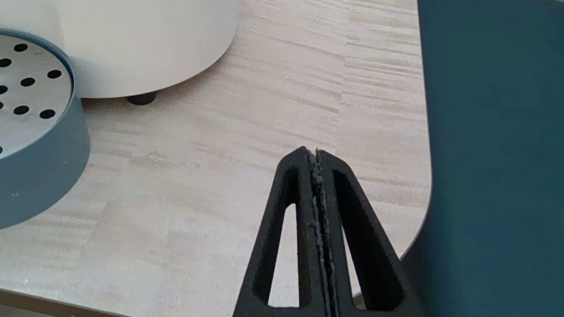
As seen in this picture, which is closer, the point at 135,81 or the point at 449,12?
the point at 135,81

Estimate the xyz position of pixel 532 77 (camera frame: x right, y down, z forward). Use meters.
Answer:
(0.497, -0.160, 0.954)

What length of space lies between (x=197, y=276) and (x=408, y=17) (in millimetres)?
337

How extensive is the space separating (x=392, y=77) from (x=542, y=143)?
0.56 metres

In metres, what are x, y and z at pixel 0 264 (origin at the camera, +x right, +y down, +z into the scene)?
(-0.147, 0.055, 0.236)

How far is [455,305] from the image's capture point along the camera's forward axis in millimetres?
595

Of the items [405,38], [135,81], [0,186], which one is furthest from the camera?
[405,38]

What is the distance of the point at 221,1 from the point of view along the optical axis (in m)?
0.32

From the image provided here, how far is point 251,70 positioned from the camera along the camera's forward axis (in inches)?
14.76

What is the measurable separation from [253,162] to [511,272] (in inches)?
19.39

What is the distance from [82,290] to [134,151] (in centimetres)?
9.9

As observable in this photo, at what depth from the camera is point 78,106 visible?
0.27 meters

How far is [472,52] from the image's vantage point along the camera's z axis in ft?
3.23

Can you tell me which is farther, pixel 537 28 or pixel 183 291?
pixel 537 28

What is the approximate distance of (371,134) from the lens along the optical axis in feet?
1.12

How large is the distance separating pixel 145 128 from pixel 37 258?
0.363ft

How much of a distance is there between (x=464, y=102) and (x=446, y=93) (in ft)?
0.12

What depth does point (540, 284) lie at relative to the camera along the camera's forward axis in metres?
0.63

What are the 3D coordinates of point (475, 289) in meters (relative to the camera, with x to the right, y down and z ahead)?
(0.254, 0.173, 0.614)

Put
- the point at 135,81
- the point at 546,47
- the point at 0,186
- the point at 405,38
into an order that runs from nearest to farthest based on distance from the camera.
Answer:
the point at 0,186 → the point at 135,81 → the point at 405,38 → the point at 546,47

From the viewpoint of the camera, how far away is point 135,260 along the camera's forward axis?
9.80 inches

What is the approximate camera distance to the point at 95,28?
27.2 centimetres
